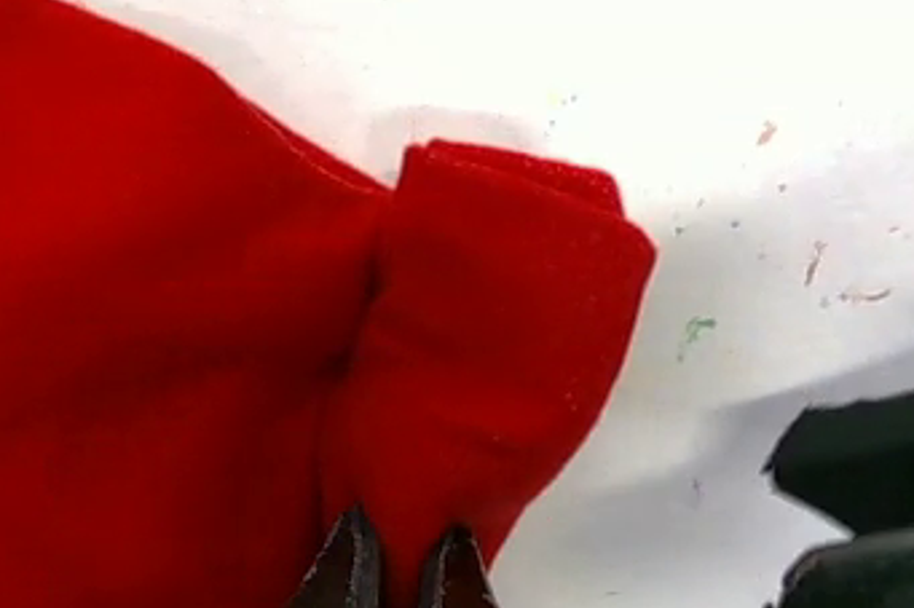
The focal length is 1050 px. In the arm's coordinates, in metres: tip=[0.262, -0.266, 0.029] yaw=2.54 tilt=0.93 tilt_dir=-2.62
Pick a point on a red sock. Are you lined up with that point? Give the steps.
Red sock: at (6, 336)
Going straight down, the gripper lands at: (359, 519)
Error right in the picture ≈ -0.052 m
Error up in the picture ≈ 0.028 m
Picture right, in the arm's axes = (cos(yaw), sin(yaw)) = (cos(2.54), sin(2.54)) = (-0.824, 0.566)
Picture up, in the arm's axes = (-sin(yaw), cos(yaw)) = (-0.566, -0.824)
Move = error right · picture right + error up · picture up = -0.052 · (-0.824, 0.566) + 0.028 · (-0.566, -0.824) = (0.027, -0.053) m
New position = tip + move = (0.262, -0.266) + (0.027, -0.053) = (0.289, -0.319) m
Distance to move = √(0.027² + (-0.053)²) = 0.059 m
Lined up (within 0.02 m)? 0.059 ≥ 0.02, so no
